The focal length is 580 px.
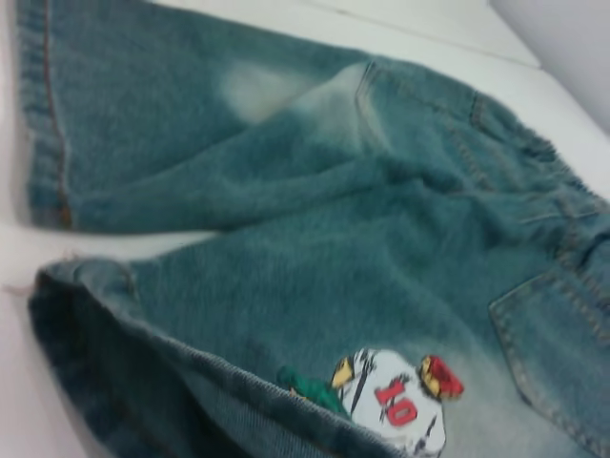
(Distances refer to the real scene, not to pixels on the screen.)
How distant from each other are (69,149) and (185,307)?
0.300ft

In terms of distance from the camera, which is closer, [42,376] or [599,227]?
[42,376]

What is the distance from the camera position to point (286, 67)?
0.417m

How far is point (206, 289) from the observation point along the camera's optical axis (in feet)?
0.794

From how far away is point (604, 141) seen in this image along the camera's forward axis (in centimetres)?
77.8

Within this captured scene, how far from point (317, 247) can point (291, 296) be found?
3.7cm

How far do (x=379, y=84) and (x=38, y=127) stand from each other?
0.854 feet

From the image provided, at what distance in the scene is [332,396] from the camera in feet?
0.787

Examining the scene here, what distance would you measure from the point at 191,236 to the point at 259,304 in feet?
0.155

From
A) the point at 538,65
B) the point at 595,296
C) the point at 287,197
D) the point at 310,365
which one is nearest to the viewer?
the point at 310,365

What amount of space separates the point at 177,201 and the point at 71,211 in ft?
0.146

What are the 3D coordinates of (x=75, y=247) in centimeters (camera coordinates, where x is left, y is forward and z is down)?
(8.8, 23.0, 0.6)

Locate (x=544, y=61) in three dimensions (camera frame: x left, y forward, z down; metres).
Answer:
(-0.378, 0.900, -0.262)

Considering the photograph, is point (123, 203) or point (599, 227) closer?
point (123, 203)

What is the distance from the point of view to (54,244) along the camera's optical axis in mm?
227

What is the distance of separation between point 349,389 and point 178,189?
0.115 m

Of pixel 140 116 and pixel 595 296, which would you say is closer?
pixel 140 116

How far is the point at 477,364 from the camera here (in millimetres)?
300

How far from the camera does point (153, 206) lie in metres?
0.250

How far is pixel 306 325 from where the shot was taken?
25.7cm

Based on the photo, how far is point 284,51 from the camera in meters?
0.430

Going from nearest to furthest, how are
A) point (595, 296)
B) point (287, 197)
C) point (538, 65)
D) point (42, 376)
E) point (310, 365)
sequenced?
point (42, 376) < point (310, 365) < point (287, 197) < point (595, 296) < point (538, 65)

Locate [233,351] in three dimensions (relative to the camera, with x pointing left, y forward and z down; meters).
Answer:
(0.026, 0.232, 0.048)
